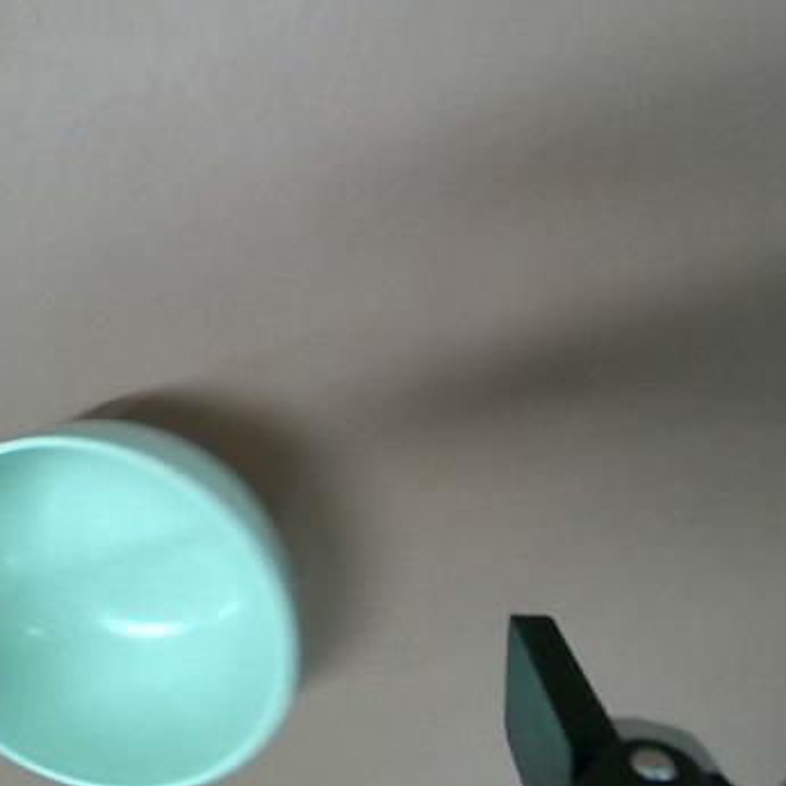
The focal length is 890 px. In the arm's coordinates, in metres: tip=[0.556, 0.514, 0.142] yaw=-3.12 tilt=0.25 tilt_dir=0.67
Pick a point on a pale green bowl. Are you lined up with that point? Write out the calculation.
Pale green bowl: pixel (124, 566)
Spot straight below the gripper: (363, 380)
Error right in the picture ≈ -0.082 m
Error up in the picture ≈ -0.068 m
Picture right, in the arm's axes = (cos(yaw), sin(yaw)) = (cos(-3.12), sin(-3.12)) = (-1.000, -0.022)
Picture up, in the arm's axes = (-sin(yaw), cos(yaw)) = (0.022, -1.000)
Move = error right × picture right + error up × picture up = -0.082 × (-1.000, -0.022) + (-0.068) × (0.022, -1.000) = (0.081, 0.070) m
Goal = tip + move = (0.556, 0.514) + (0.081, 0.070) = (0.637, 0.584) m
Distance to move = √(0.081² + 0.070²) = 0.107 m
Lined up (within 0.02 m)? 0.107 ≥ 0.02, so no
